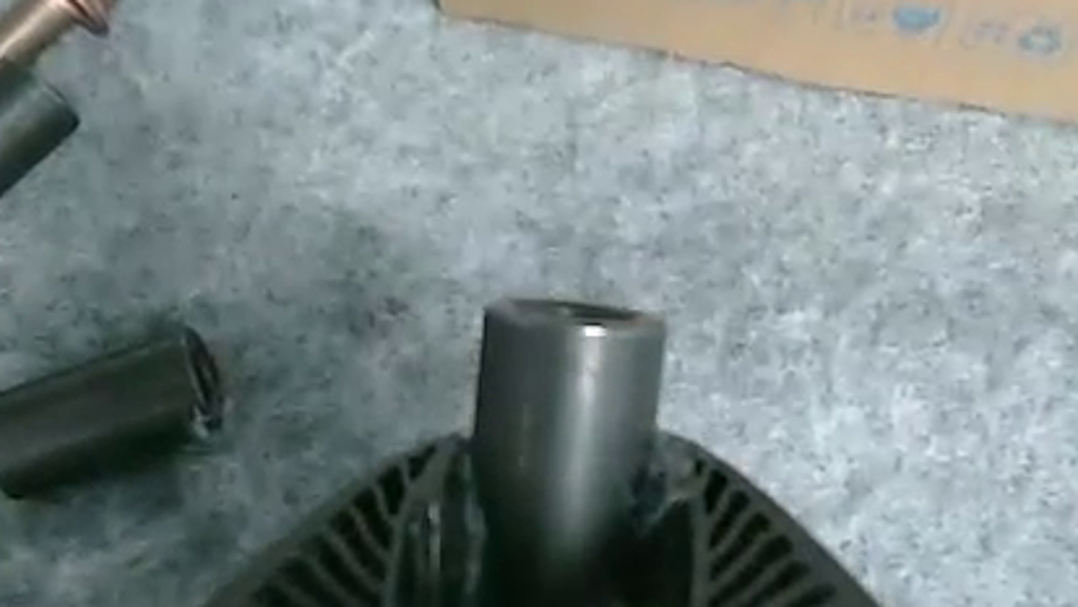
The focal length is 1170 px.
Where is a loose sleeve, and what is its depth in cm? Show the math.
Location: (100, 407)
Opposite edges: (81, 364), (122, 471)
Apparent size = √((122 - 81)² + (471 - 364)²) = 115 px
Real size ≈ 1.8 cm
Depth = focal length × real size / apparent size = 1170 × 1.8 / 115 = 18.3 cm
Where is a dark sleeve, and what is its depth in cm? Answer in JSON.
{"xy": [566, 389], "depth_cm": 11.4}
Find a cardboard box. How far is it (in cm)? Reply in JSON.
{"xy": [847, 14], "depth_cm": 20.8}
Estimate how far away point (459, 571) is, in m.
0.112
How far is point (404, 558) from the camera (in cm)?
10.5
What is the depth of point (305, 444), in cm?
19.4
